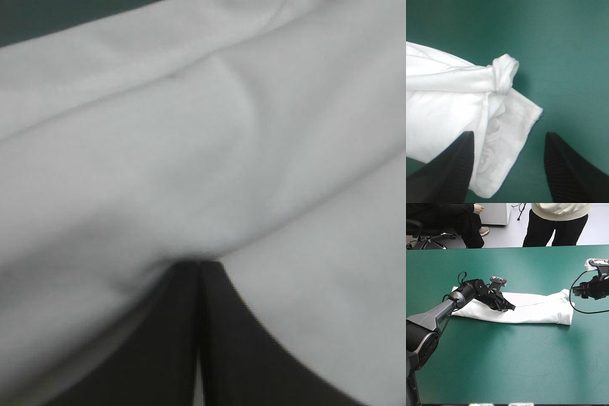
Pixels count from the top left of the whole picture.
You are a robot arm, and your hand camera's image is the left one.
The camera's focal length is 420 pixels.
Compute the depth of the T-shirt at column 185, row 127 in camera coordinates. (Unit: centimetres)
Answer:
12.6 cm
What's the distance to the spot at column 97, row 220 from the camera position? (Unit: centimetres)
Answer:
11.5 cm
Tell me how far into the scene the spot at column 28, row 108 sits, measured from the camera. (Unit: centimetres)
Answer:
11.8 cm
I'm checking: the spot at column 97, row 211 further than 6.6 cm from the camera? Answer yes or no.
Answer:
Yes
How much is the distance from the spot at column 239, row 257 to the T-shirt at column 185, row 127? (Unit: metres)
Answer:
0.046 m
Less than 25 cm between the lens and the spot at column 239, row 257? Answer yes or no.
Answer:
Yes
